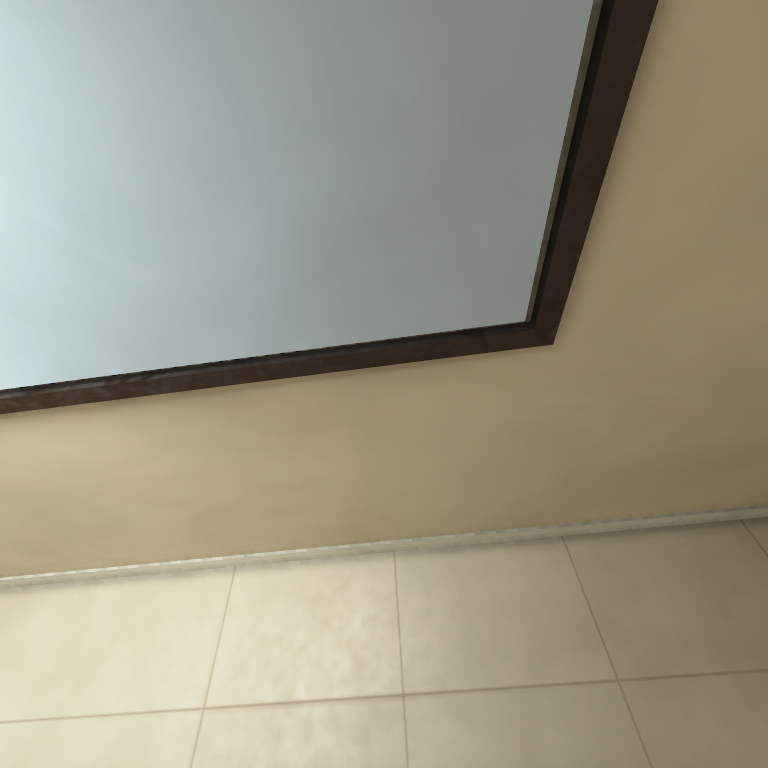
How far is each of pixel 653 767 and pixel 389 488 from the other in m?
0.930

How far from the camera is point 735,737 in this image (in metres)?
0.864

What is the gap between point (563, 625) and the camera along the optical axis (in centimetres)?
105.5

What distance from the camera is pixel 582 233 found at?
409 mm

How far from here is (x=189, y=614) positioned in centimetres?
120.6

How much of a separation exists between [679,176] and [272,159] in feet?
1.457

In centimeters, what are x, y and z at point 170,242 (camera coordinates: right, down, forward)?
(-24.6, -16.3, 39.8)

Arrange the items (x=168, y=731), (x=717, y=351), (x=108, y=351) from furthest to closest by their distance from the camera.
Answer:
(x=168, y=731), (x=717, y=351), (x=108, y=351)

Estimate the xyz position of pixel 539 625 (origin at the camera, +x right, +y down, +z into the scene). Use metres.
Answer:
(0.478, 0.742, 1.062)

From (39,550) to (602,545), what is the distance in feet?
6.099

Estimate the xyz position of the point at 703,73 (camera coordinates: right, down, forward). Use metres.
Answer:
(0.298, -0.290, 0.323)

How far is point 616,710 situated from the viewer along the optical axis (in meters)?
0.921

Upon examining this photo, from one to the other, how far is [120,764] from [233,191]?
5.012ft

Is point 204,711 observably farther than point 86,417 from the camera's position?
Yes

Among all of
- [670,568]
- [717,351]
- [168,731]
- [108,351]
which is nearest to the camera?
[108,351]

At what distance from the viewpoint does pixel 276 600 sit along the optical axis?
120.1 centimetres

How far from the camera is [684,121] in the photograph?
0.350 meters

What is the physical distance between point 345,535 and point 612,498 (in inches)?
32.76

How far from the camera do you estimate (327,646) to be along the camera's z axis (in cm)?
109.5

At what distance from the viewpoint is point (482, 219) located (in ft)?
1.301

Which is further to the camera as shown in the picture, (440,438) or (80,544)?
(80,544)

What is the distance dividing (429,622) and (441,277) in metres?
1.115

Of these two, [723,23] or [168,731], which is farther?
[168,731]
